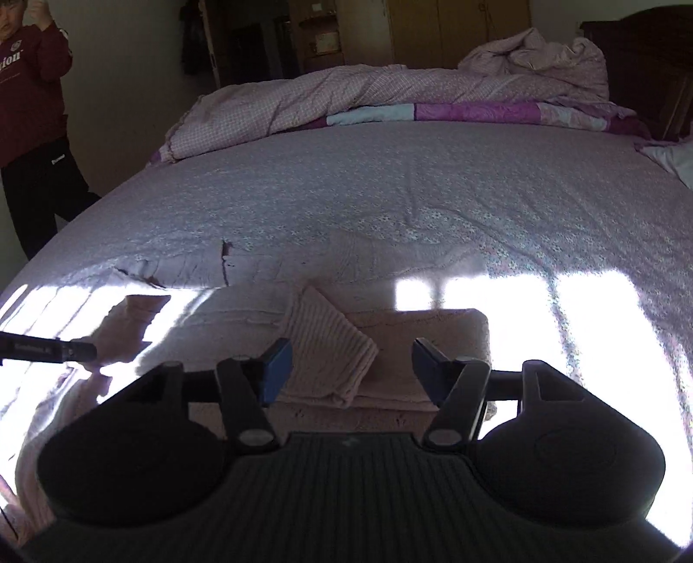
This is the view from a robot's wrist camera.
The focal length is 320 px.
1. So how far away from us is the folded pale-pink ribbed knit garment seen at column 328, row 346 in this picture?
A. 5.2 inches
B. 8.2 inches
B.
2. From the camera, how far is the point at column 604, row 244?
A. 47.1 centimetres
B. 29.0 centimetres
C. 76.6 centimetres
B.
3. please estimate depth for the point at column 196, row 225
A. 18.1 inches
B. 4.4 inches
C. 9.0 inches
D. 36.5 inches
A.
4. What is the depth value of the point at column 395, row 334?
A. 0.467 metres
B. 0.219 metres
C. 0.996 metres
B.
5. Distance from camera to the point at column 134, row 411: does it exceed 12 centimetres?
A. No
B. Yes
A.
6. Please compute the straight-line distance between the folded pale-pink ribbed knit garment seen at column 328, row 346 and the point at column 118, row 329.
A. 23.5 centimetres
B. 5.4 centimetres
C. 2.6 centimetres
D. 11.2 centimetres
A.
